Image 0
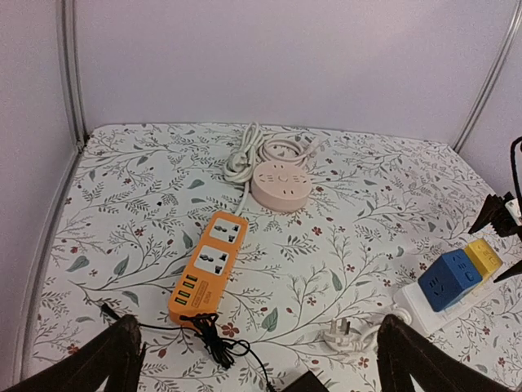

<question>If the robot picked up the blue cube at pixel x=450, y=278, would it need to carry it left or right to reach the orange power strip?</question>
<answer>left</answer>
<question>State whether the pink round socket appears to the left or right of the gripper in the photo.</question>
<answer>right</answer>
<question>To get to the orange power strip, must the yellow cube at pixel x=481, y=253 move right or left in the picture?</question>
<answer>left</answer>
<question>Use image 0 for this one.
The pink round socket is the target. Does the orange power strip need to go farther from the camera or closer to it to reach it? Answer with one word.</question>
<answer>farther</answer>
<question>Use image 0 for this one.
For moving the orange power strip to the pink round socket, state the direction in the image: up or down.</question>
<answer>up</answer>
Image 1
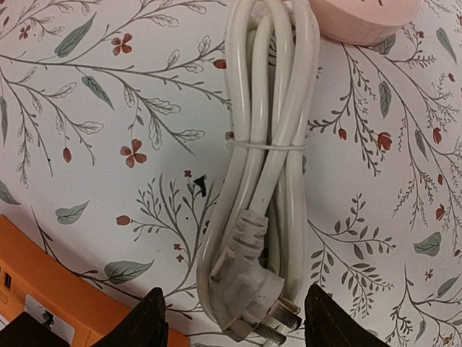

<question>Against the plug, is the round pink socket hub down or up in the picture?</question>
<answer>up</answer>
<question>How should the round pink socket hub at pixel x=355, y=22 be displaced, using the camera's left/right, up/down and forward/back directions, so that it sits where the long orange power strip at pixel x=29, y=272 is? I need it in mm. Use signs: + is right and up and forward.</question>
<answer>(-173, -131, -4)</answer>
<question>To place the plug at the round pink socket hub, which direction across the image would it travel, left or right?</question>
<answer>right</answer>
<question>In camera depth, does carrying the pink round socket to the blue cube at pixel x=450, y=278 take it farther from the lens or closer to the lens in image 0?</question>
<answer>closer</answer>
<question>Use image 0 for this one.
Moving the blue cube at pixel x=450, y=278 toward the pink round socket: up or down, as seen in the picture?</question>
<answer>up</answer>
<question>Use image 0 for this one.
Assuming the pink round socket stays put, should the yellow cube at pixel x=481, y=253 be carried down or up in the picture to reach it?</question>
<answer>up</answer>
